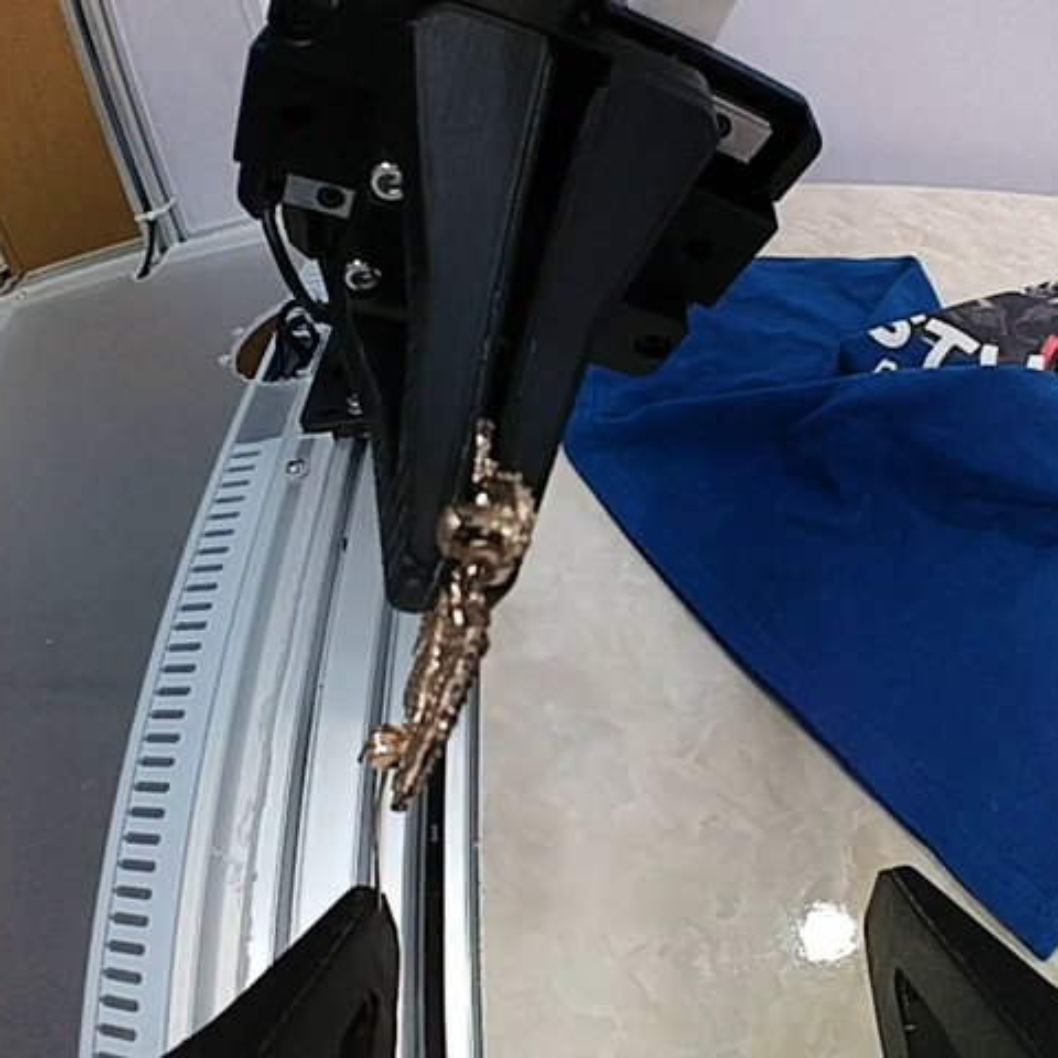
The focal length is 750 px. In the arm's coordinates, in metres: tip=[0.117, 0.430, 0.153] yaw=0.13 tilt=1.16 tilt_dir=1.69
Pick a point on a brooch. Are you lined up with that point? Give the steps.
Brooch: at (446, 640)
Where the gripper would land if it went straight down: (619, 1009)
Offset right in the picture ≈ -0.017 m
Offset up in the picture ≈ 0.017 m
Picture right, in the arm's axes = (cos(yaw), sin(yaw)) = (cos(0.13), sin(0.13)) = (0.992, 0.130)
Picture up, in the arm's axes = (-sin(yaw), cos(yaw)) = (-0.130, 0.992)
Move = offset right * picture right + offset up * picture up = -0.017 * (0.992, 0.130) + 0.017 * (-0.130, 0.992) = (-0.019, 0.015) m
Target = tip + move = (0.117, 0.430) + (-0.019, 0.015) = (0.098, 0.445) m
Length of the move = sqrt((-0.019)^2 + 0.015^2) = 0.024 m
Lined up (within 0.02 m)? 0.024 >= 0.02, so no
